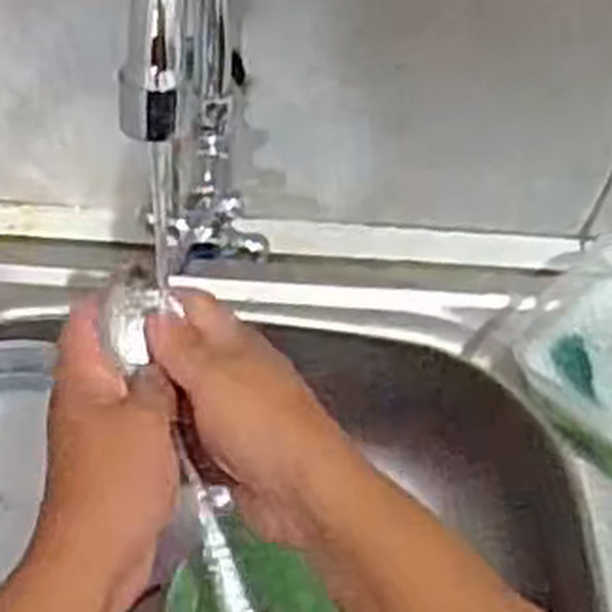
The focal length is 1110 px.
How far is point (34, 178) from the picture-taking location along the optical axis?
0.670 m

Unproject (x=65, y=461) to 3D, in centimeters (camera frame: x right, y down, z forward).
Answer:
(-9.5, 6.1, 43.0)

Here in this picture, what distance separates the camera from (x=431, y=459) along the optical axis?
2.382 ft

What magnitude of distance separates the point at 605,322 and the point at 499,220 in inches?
3.28

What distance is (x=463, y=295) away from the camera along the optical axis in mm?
685

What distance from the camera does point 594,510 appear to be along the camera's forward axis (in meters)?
0.620

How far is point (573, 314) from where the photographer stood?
2.168 ft

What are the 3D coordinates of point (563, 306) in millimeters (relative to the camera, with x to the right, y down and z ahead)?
(147, 0, 667)

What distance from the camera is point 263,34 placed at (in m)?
0.566

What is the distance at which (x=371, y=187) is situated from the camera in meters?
0.655

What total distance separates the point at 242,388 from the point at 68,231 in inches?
11.35

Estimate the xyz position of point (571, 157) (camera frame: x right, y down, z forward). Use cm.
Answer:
(14.6, -8.4, 64.0)

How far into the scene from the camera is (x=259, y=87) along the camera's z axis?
23.51 inches

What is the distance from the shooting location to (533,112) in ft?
2.000

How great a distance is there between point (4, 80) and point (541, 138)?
298mm
